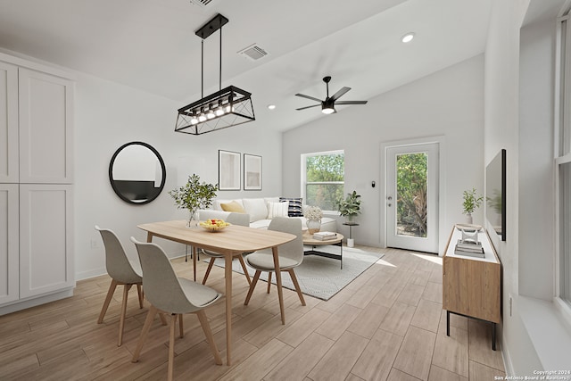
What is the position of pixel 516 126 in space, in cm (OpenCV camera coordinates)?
(134, -37, 143)

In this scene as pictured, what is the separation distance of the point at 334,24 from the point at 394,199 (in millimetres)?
3320

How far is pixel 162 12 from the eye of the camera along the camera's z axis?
7.38ft

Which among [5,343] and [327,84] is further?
[327,84]

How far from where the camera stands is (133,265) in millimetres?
2145

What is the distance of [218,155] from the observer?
4.95m

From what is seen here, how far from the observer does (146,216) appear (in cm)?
384

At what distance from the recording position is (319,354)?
1.79m

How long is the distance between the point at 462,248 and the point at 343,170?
3.51 meters

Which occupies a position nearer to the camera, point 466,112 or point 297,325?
point 297,325

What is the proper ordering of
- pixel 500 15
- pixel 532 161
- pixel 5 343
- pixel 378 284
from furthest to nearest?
pixel 378 284 > pixel 500 15 > pixel 5 343 > pixel 532 161

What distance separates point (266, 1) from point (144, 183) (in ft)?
9.85

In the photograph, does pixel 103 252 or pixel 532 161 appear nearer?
pixel 532 161

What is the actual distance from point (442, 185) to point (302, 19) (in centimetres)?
353

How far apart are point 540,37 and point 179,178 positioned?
421cm

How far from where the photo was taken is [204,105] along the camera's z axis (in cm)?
257

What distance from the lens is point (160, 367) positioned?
1652 mm

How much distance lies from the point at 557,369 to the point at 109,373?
2.30 meters

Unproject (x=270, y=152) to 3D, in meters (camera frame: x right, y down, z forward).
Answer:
(-0.37, -0.97, 6.21)

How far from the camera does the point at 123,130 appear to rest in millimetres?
3562

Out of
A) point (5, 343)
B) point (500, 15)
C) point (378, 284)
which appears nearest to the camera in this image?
point (5, 343)

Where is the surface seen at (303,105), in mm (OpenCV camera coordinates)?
(377, -1745, 5082)

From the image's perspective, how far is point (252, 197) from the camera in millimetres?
5824
